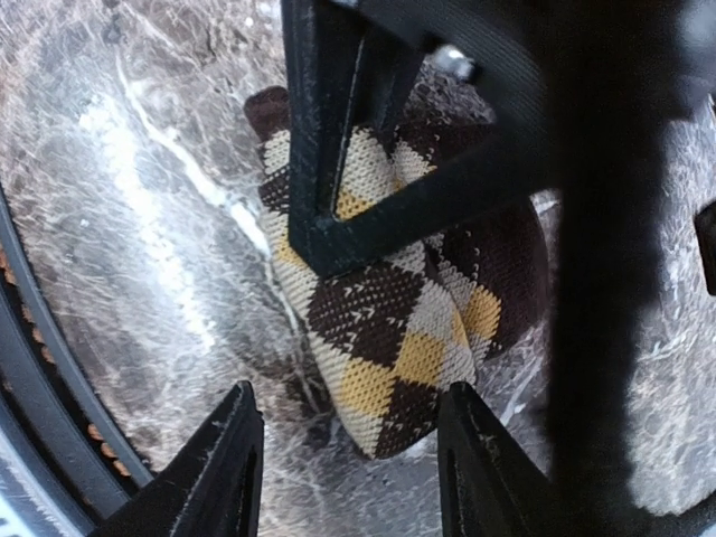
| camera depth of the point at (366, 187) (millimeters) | 84 |
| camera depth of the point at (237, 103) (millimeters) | 109 |
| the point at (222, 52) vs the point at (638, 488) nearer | point at (222, 52) |
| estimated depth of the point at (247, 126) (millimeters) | 110 |
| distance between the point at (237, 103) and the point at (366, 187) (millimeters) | 57 |
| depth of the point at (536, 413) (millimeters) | 137 |
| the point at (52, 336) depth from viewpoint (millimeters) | 106 |
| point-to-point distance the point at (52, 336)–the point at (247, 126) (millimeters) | 99 |
